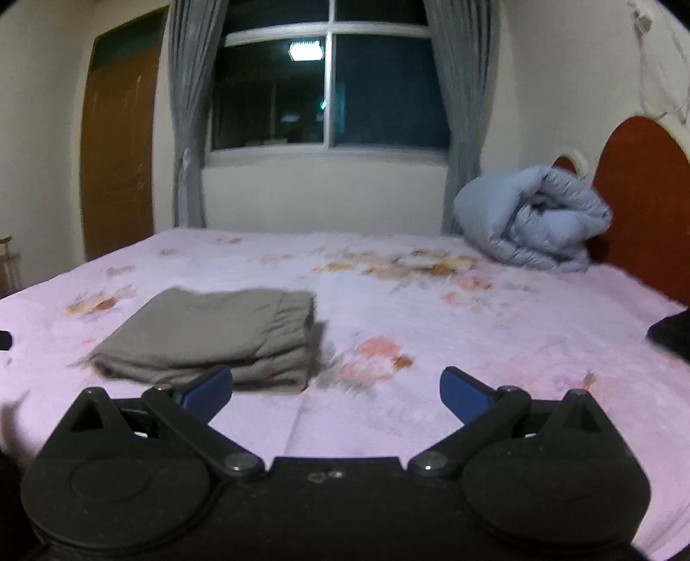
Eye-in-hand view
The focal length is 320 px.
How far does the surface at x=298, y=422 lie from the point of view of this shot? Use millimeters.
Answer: 315 mm.
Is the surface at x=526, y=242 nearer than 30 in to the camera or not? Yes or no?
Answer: No.
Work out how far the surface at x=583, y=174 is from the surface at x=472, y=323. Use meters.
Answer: 1.079 m.
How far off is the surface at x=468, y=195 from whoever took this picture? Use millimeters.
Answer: 1189 mm.
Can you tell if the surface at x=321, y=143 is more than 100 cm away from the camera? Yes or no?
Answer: Yes.
